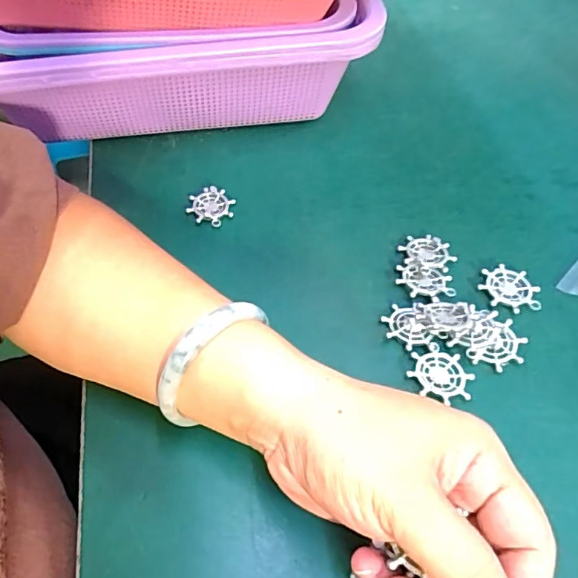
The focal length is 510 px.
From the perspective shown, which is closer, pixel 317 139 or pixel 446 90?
pixel 317 139

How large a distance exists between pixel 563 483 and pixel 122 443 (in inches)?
8.66

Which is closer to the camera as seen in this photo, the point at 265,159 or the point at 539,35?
the point at 265,159

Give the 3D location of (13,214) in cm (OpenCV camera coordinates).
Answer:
(-13.4, -3.6, 22.7)

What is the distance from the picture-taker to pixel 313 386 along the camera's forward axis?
213 millimetres

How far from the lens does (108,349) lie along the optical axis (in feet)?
0.781

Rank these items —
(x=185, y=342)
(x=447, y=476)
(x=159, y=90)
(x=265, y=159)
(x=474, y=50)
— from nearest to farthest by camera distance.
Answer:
(x=447, y=476)
(x=185, y=342)
(x=159, y=90)
(x=265, y=159)
(x=474, y=50)

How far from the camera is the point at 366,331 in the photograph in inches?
12.52

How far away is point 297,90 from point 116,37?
133 millimetres

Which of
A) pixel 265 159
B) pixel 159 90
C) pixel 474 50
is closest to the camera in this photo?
pixel 159 90

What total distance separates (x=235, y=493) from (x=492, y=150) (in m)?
0.322

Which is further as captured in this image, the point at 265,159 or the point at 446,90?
the point at 446,90

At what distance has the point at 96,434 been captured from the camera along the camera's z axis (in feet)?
0.860

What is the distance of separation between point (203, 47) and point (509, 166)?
0.245 m

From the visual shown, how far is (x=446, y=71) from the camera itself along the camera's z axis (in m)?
0.471

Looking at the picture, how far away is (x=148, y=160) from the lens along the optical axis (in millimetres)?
379

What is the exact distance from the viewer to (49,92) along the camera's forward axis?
31.5 cm

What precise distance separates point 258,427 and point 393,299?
14.3cm

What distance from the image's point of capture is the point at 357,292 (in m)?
0.331

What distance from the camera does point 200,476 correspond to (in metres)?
0.259

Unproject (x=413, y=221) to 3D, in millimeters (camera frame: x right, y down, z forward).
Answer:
(82, -49, 370)

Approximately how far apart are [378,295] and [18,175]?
220 mm

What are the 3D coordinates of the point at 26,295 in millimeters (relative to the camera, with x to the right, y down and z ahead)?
(-133, 3, 239)
